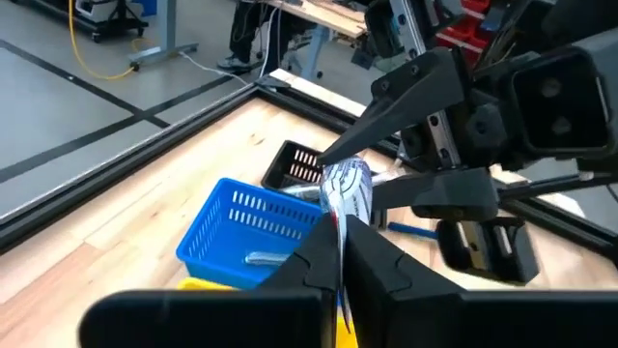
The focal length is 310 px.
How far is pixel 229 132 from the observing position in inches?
20.24

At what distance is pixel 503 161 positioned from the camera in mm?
174

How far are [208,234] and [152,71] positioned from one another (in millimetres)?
2481

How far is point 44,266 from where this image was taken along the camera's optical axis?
0.274 metres

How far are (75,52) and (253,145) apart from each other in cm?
251.9

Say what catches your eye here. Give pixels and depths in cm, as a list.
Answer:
- blue bin (245, 232): 36.4 cm

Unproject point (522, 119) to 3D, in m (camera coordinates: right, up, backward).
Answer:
(0.109, 0.030, -0.160)

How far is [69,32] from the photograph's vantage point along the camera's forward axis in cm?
244.3

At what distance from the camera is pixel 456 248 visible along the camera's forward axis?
0.684 feet

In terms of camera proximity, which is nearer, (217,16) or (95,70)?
(95,70)

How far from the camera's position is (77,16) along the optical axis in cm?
239.9

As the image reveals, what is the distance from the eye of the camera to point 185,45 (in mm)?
2770

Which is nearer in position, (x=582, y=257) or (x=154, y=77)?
(x=582, y=257)

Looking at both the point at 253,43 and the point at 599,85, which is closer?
the point at 599,85

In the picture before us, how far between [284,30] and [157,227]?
1.958 meters

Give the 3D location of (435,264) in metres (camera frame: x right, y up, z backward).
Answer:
(0.166, -0.117, -0.419)

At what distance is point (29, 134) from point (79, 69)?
0.800 metres

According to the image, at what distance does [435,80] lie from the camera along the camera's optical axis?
15.5cm
